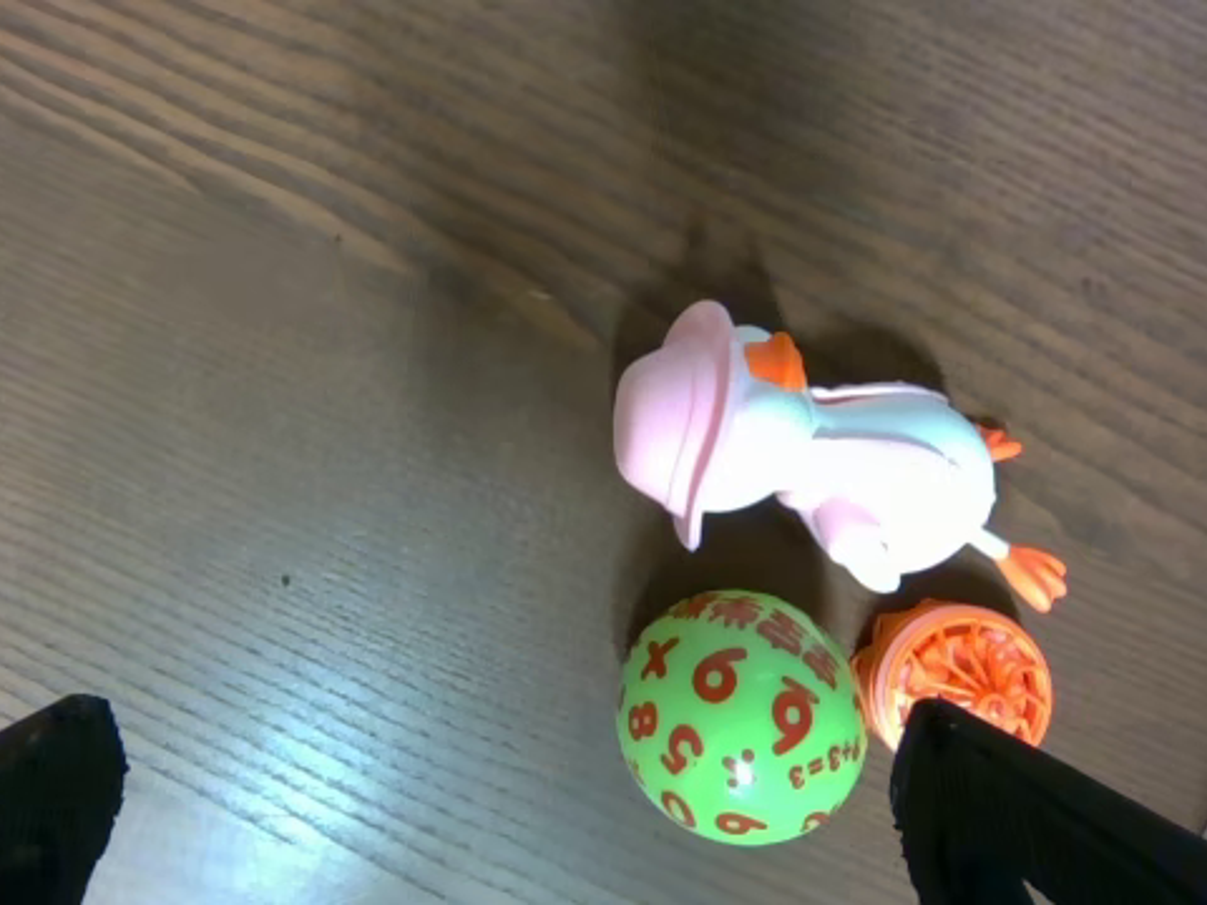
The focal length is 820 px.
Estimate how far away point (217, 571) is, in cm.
25.8
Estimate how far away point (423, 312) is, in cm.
26.0
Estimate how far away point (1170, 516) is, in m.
0.263
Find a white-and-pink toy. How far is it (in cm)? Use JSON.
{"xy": [871, 456], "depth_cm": 21.6}
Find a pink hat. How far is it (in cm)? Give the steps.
Location: (675, 411)
Opposite edges: (650, 497), (699, 302)
Size in the image = √((699 - 650)² + (497 - 302)²) = 201 px
Actual size ≈ 5.6 cm
Distance = focal length · actual size / size in the image = 820 · 5.6 / 201 = 22.8 cm
